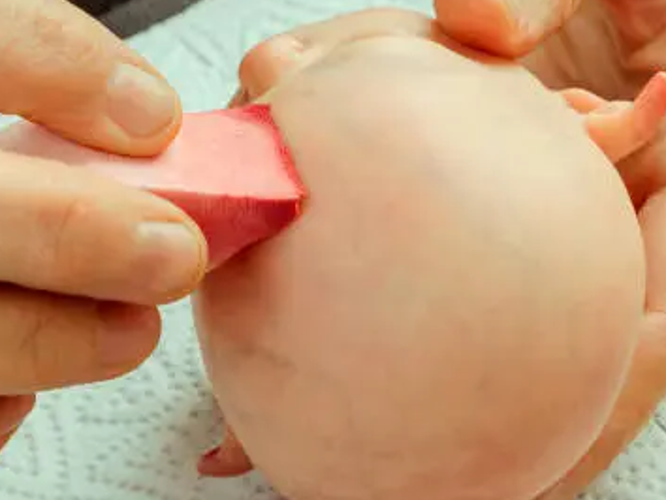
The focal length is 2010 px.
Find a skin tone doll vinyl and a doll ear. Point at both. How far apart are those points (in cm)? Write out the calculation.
Skin tone doll vinyl: pixel (405, 273), depth ≈ 34.5 cm
Doll ear: pixel (625, 117), depth ≈ 37.9 cm
Difference across the image ≈ 5.2 cm
Depth difference = 37.9 - 34.5 = 3.4 cm
Total distance = sqrt(difference across the image^2 + depth difference^2) = sqrt(5.2^2 + 3.4^2) = 6.2 cm
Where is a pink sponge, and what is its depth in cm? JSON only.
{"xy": [200, 173], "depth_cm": 34.1}
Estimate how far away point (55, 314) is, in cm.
33.8
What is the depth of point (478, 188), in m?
0.349
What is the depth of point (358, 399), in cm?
34.9
